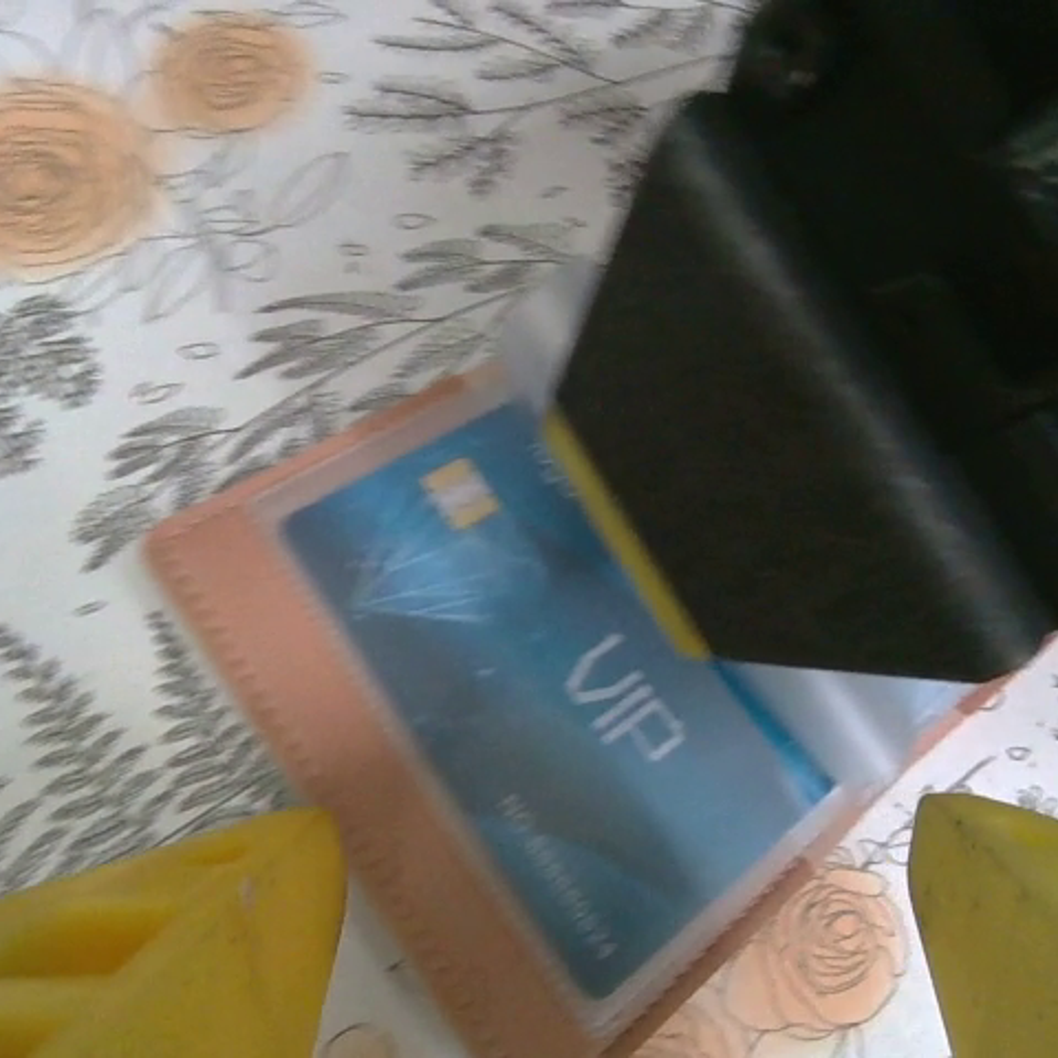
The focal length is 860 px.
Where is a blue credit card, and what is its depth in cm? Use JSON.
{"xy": [616, 772], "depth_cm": 13.6}
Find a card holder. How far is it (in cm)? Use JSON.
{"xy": [474, 792], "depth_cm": 13.2}
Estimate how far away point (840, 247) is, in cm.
7.9
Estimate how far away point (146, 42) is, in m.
0.17
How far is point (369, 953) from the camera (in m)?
0.13
